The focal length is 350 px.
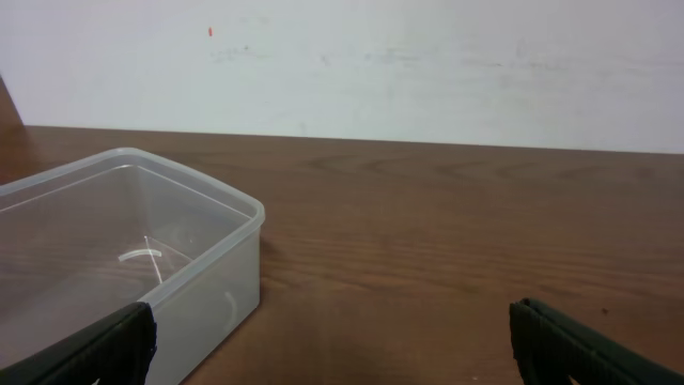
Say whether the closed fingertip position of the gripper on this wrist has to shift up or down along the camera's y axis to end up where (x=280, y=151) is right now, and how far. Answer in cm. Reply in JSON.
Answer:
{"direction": "up", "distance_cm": 10.1}

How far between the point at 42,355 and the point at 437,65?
1.873ft

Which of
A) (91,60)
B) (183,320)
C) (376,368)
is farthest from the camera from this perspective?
(91,60)

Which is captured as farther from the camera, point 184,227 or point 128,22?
point 128,22

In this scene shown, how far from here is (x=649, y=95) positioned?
57.5 centimetres

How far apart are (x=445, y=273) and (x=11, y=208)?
1.190ft

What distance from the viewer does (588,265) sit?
1.188 feet

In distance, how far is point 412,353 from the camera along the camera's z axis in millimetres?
265

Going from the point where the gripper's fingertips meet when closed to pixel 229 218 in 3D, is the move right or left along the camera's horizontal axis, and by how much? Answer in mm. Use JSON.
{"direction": "left", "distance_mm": 91}

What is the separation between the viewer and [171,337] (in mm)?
207

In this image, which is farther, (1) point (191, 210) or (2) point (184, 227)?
(2) point (184, 227)

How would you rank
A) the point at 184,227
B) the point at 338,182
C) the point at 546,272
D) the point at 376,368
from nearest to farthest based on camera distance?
the point at 376,368, the point at 184,227, the point at 546,272, the point at 338,182

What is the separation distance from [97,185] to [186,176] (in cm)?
8.6

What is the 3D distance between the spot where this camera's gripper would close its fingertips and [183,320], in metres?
0.16

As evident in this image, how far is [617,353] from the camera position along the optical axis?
0.211 ft

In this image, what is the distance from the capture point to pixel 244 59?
539 millimetres

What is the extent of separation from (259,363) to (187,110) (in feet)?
1.55

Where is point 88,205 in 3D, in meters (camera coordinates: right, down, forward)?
(-0.226, 0.011, 0.302)

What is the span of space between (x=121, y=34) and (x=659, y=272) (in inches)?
29.90

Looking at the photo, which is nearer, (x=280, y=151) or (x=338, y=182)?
(x=338, y=182)

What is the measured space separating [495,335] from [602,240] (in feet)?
0.73

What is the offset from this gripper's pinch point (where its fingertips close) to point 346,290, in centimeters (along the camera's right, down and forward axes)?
(0.3, 5.5, 22.1)

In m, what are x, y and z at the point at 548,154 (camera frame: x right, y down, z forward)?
(0.359, -0.068, 0.607)

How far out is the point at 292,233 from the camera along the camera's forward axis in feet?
1.26

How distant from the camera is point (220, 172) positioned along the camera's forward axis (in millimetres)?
491

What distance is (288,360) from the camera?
0.835 ft

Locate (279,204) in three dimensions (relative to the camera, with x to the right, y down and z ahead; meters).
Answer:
(-0.081, 0.015, 0.430)
